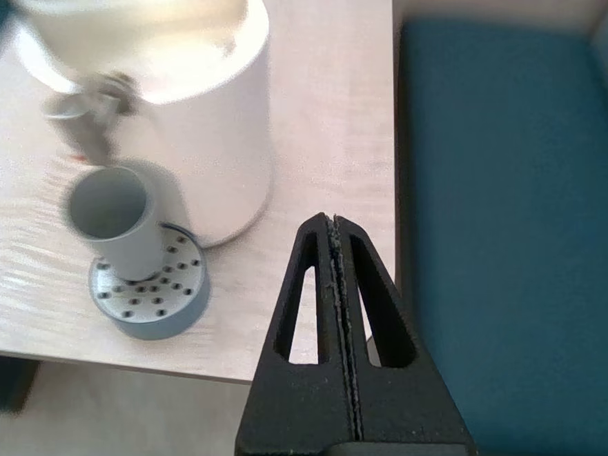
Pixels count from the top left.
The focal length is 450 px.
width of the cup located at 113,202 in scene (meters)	0.074
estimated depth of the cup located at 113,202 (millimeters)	412
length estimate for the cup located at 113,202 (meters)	0.106
